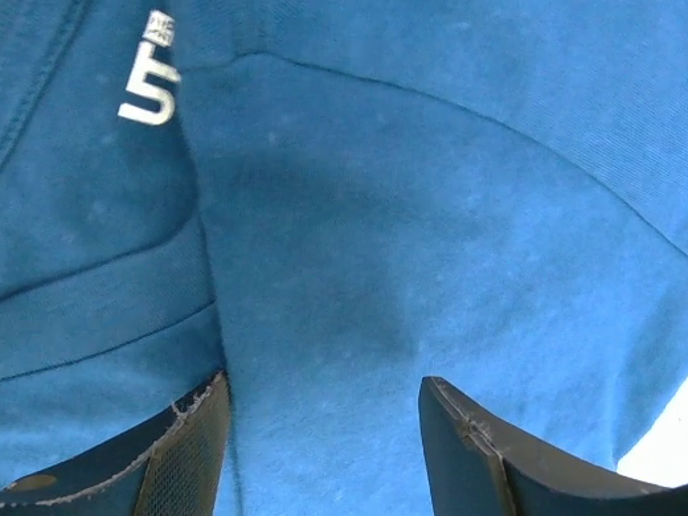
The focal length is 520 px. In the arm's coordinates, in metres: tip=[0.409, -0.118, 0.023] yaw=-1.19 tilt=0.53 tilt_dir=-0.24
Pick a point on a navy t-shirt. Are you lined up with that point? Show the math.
Navy t-shirt: pixel (332, 204)
Spot straight below the gripper: (320, 373)
Offset right in the image ~ 0.004 m
Offset up in the image ~ 0.050 m
Image right, in the arm's axes = (cos(yaw), sin(yaw)) = (cos(-1.19), sin(-1.19)) = (0.372, -0.928)
Image up, in the arm's axes = (-sin(yaw), cos(yaw)) = (0.928, 0.372)
Move = offset right * image right + offset up * image up = 0.004 * (0.372, -0.928) + 0.050 * (0.928, 0.372) = (0.048, 0.015) m
New position = tip + move = (0.409, -0.118) + (0.048, 0.015) = (0.457, -0.103) m
Length of the move = sqrt(0.048**2 + 0.015**2) = 0.050 m
Lined up (within 0.02 m)? 0.050 >= 0.02, so no
